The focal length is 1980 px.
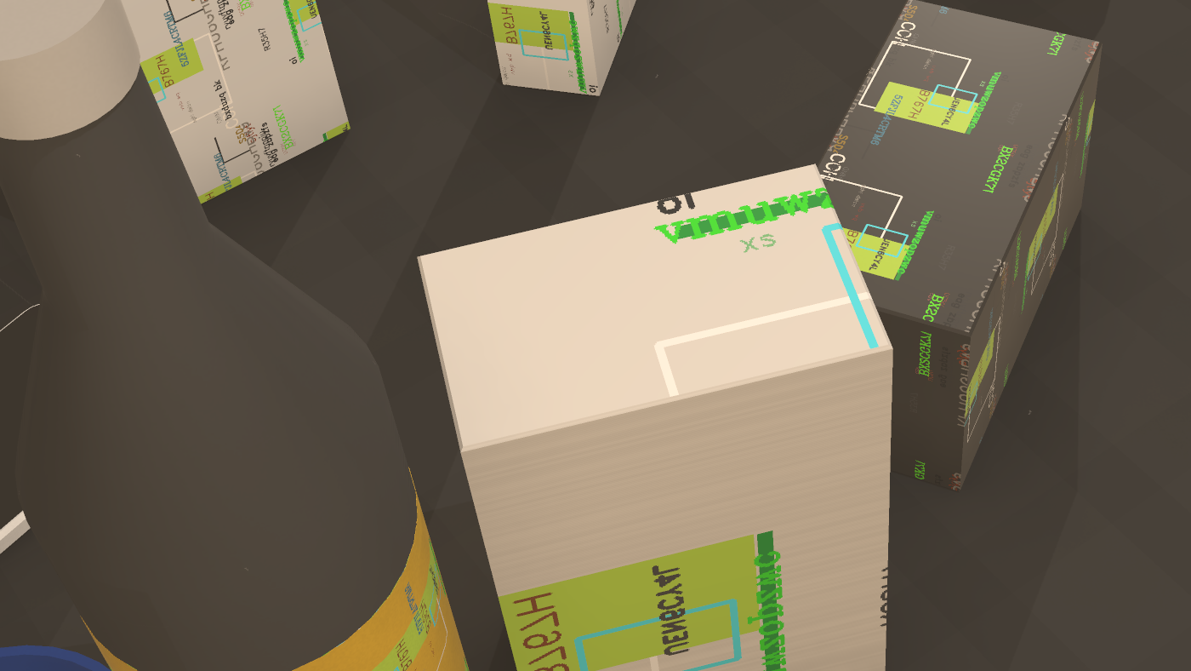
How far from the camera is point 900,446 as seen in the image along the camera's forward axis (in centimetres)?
59.1

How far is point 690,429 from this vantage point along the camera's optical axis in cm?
43.7

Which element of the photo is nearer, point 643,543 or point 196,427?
point 196,427

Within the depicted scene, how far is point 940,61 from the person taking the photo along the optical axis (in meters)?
0.606

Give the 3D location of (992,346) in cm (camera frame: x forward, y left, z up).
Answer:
(57.5, -11.5, -0.3)

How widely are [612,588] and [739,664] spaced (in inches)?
2.29

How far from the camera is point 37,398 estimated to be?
1.221ft

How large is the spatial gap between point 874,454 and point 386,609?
121 mm

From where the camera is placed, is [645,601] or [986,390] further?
[986,390]

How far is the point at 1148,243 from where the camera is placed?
65.0 centimetres

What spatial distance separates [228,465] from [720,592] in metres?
0.163

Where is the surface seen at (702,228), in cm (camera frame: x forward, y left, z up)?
(45.8, -2.5, 2.5)

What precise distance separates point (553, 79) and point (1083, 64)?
0.662 feet

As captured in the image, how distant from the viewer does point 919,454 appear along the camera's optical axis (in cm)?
58.9

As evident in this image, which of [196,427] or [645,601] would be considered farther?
[645,601]

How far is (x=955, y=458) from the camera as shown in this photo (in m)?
0.583

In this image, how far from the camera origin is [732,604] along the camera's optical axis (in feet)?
1.627
